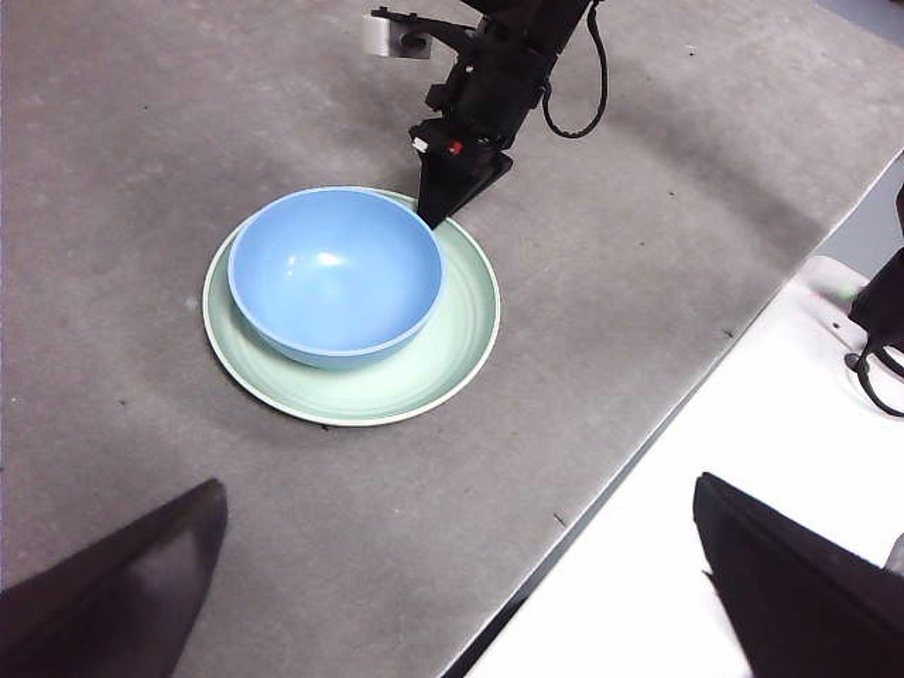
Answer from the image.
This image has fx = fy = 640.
Q1. Please say if the blue bowl at pixel (x=335, y=273) is on the left or right of the tool.
A1. left

Q2. For the green plate at pixel (x=459, y=318), what's the left/right correction for the gripper?
A2. 0.3 centimetres left

Q3. Please estimate how far the green plate at pixel (x=459, y=318) lies ahead of the gripper tips along its pointing axis.
A3. about 33.7 centimetres

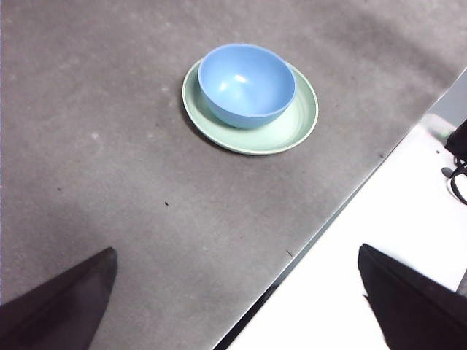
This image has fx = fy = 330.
Q4. Please say if the plate at pixel (x=295, y=124) is on the left or right of the tool.
A4. right

Q5. For the bowl at pixel (x=247, y=84), what's the left/right correction for the gripper?
A5. 1.2 centimetres right

Q6. Please estimate how far the bowl at pixel (x=247, y=84) lies ahead of the gripper tips along its pointing axis.
A6. about 42.1 centimetres

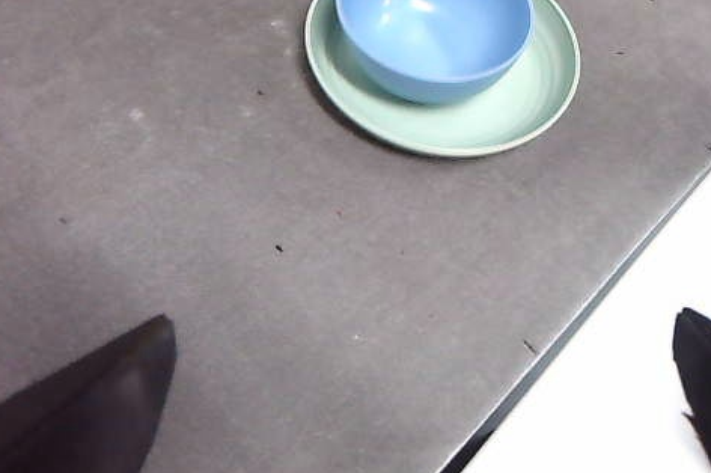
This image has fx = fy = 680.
Q7. Please say if the plate at pixel (x=521, y=98) is on the left or right of the tool.
A7. right

Q8. Please estimate how far the plate at pixel (x=521, y=98) lies ahead of the gripper tips along its pointing axis.
A8. about 38.3 centimetres

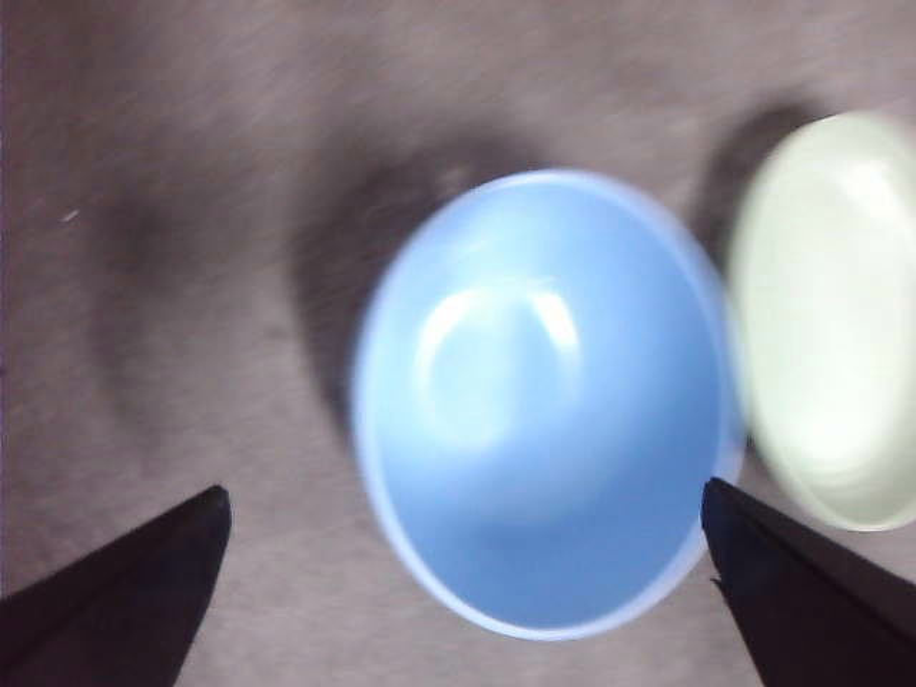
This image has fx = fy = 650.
Q9. Please say if the glossy round blue bowl at pixel (x=537, y=408) is on the left or right of the tool.
A9. right

Q10. Please estimate how far the glossy round blue bowl at pixel (x=537, y=408) lies ahead of the gripper tips along its pointing axis.
A10. about 11.5 centimetres

